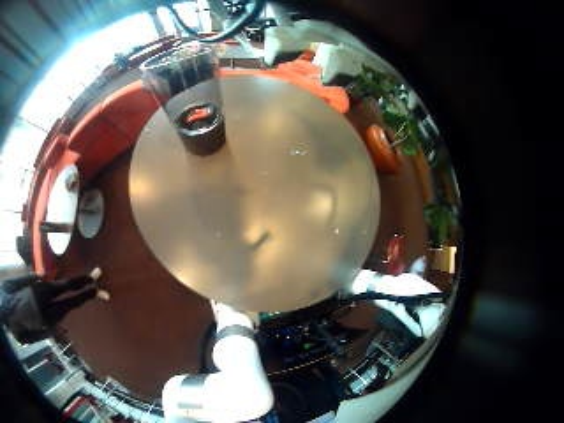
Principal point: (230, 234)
the point at (224, 140) depth estimate - 31cm
the point at (178, 200) depth estimate - 31cm
the point at (208, 185) depth estimate - 31cm
the point at (215, 173) depth estimate - 31cm
the point at (191, 245) depth estimate - 31cm
the point at (300, 300) depth estimate - 31cm
